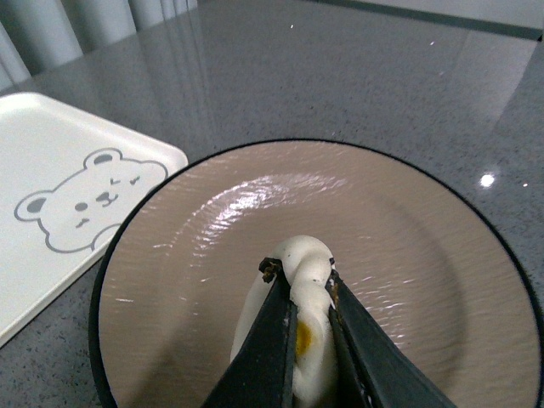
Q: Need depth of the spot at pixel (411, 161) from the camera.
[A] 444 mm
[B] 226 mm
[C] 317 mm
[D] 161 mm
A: [C] 317 mm
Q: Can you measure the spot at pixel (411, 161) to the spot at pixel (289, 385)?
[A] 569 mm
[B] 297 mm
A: [B] 297 mm
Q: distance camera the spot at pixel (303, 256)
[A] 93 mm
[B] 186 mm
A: [A] 93 mm
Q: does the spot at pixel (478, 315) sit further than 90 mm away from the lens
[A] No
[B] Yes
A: [B] Yes
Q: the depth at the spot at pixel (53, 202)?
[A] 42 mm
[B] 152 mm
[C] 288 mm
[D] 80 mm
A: [C] 288 mm
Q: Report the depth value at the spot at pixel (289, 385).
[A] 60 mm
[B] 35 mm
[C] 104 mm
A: [A] 60 mm
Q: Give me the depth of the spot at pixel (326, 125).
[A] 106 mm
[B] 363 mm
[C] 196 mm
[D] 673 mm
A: [B] 363 mm
